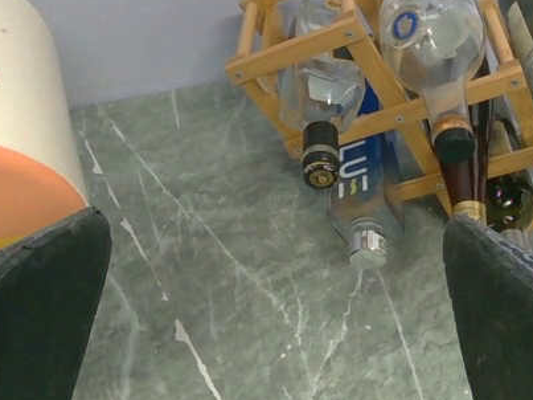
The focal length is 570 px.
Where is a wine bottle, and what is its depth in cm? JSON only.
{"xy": [363, 211], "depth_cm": 52.8}
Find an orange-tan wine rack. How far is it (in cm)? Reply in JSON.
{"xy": [258, 60], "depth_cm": 49.1}
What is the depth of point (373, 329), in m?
0.551
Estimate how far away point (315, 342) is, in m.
0.524
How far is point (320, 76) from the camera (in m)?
0.501
